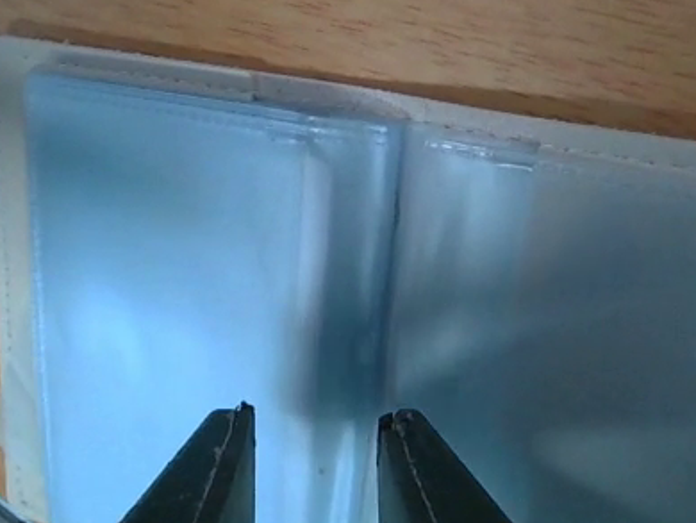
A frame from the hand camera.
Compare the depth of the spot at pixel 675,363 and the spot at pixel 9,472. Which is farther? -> The spot at pixel 9,472
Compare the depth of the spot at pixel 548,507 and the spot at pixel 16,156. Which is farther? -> The spot at pixel 16,156
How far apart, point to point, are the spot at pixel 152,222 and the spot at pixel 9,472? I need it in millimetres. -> About 82 mm
